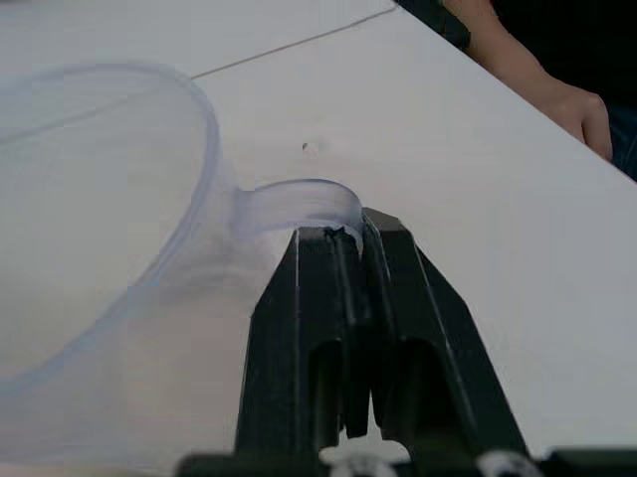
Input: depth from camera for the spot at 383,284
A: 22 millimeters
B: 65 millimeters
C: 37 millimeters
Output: B
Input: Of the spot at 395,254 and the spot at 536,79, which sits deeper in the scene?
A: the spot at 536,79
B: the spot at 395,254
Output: A
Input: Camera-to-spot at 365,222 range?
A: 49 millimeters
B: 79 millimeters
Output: B
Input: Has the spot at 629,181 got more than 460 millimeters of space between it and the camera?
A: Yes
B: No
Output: B
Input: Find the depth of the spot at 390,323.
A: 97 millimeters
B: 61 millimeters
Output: B
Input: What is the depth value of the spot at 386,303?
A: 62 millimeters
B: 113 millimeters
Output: A
